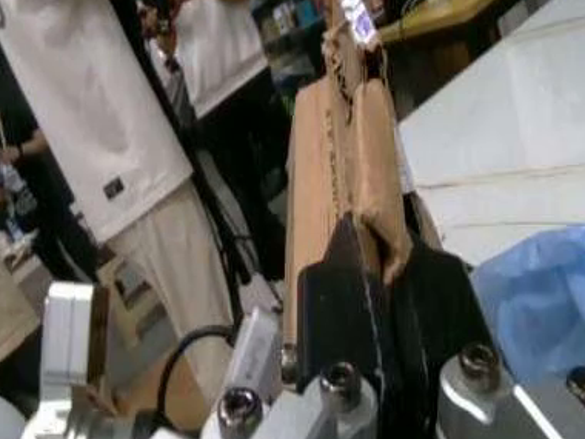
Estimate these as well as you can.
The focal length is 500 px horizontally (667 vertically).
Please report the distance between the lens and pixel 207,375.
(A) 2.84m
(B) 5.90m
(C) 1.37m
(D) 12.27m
(C) 1.37m
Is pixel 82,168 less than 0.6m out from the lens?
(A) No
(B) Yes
(A) No
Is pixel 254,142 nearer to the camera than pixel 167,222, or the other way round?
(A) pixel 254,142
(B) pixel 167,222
(B) pixel 167,222
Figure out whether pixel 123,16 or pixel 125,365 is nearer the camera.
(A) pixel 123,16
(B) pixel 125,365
(A) pixel 123,16
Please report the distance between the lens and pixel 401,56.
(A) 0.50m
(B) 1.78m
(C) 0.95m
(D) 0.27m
(B) 1.78m
